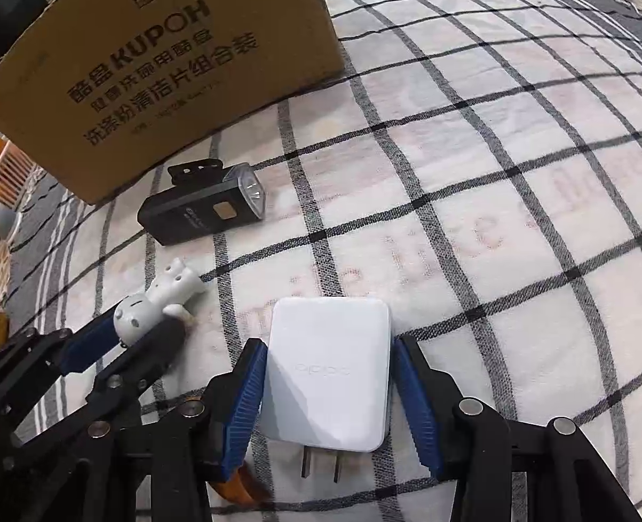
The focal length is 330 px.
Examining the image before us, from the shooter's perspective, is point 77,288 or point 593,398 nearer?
point 593,398

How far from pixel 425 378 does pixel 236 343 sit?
0.091 m

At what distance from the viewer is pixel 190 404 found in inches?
2.97

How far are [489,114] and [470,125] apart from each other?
0.016 m

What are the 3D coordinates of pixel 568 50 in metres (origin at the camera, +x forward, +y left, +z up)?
(0.161, -0.191, 0.164)

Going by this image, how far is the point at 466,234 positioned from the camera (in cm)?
13.4

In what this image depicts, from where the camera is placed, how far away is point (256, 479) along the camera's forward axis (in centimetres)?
11.6

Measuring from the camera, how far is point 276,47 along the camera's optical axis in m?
0.167

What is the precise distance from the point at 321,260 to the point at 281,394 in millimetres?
67

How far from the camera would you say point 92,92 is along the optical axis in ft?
0.481

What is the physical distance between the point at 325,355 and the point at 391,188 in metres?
0.089

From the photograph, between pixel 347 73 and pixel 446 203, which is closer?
pixel 446 203

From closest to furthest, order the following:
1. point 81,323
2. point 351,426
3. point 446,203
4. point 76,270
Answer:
point 351,426 < point 446,203 < point 81,323 < point 76,270

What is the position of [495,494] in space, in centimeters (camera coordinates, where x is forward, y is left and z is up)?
(4.4, -3.3, -4.5)

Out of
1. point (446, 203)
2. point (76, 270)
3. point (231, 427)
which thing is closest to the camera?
point (231, 427)

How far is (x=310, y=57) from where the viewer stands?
0.180 metres

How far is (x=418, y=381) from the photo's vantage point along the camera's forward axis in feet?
0.279

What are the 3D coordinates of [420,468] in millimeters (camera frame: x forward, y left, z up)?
(102, -37, -78)

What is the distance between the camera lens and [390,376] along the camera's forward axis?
0.349 ft

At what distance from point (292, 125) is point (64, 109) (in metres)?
0.154

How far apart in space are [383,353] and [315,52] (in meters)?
0.178

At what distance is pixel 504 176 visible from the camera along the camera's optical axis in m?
0.139
